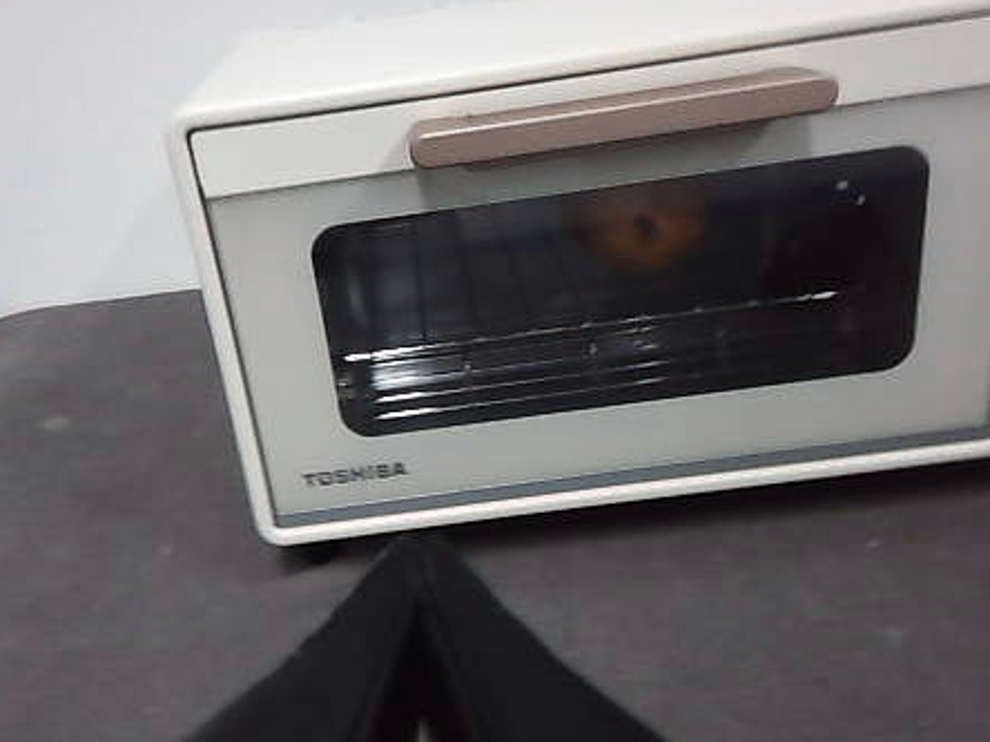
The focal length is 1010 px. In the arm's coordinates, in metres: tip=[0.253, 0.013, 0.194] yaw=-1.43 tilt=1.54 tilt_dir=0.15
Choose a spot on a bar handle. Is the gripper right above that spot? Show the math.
Bar handle: pixel (623, 116)
Where the gripper would land: below the image
Error right in the image: about 0.065 m
Error up in the image: about 0.226 m
Image right, in the arm's axes = (cos(yaw), sin(yaw)) = (cos(-1.43), sin(-1.43)) = (0.140, -0.990)
Image up, in the arm's axes = (-sin(yaw), cos(yaw)) = (0.990, 0.140)
Move = error right * image right + error up * image up = 0.065 * (0.140, -0.990) + 0.226 * (0.990, 0.140) = (0.233, -0.033) m
New position = tip + move = (0.253, 0.013) + (0.233, -0.033) = (0.486, -0.020) m
Length of the move = sqrt(0.233^2 + (-0.033)^2) = 0.235 m
Lined up (within 0.02 m)? 0.235 >= 0.02, so no
